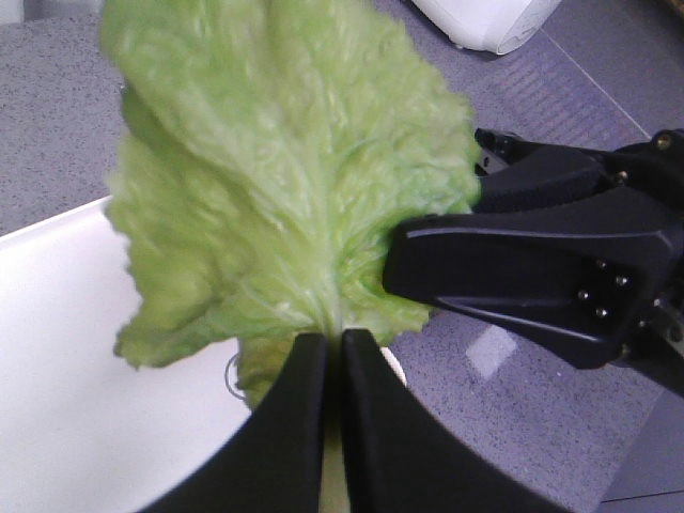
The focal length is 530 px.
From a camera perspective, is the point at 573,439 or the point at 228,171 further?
the point at 573,439

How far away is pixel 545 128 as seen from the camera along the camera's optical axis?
74.7 centimetres

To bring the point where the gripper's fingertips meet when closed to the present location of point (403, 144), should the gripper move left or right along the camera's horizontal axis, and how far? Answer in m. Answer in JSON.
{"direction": "right", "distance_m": 0.019}

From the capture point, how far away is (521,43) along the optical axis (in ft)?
2.564

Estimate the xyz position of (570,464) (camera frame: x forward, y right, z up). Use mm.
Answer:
(469, 211, -201)

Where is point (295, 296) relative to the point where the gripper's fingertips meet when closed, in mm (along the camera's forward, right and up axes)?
(3, -8, 16)

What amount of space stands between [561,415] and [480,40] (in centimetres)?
48.4

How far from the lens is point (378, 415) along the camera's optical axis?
0.082 meters

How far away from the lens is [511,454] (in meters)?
0.450

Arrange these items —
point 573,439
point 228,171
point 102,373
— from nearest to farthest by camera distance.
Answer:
point 228,171 → point 102,373 → point 573,439

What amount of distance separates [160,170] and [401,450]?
0.080 meters

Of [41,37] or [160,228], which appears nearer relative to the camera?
[160,228]

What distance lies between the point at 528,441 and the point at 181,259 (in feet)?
1.434

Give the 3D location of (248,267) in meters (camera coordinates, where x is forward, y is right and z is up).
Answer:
(0.121, -0.019, -0.007)

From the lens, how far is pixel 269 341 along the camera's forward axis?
0.411 ft

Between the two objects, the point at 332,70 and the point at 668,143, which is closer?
the point at 332,70

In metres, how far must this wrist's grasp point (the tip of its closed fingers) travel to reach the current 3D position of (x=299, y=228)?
0.032

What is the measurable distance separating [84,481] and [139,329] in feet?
0.809

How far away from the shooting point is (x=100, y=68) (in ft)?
1.618

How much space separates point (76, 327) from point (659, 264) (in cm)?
34.2

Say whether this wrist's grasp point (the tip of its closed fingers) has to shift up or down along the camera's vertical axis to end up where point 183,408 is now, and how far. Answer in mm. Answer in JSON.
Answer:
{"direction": "down", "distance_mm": 88}

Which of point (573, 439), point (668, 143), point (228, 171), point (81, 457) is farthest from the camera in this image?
point (573, 439)

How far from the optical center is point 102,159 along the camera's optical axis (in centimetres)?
44.0

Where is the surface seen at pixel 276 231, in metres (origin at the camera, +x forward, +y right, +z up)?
(0.120, -0.012, 0.001)

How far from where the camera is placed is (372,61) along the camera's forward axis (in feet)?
0.455

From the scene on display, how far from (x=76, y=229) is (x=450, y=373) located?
0.328 metres

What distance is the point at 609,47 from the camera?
3.180 ft
